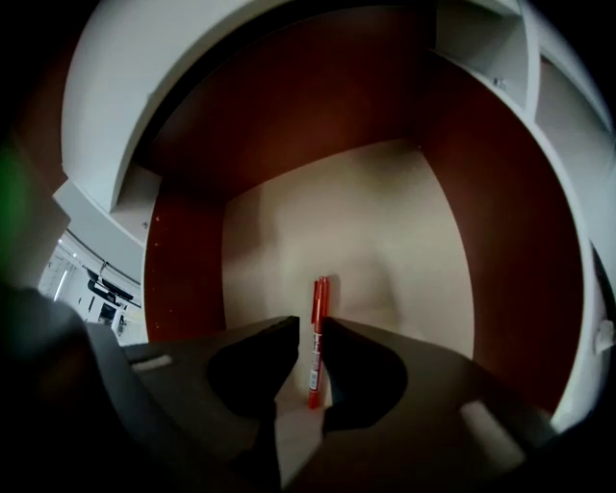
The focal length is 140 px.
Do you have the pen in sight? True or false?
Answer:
True.
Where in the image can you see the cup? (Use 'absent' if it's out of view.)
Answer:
absent
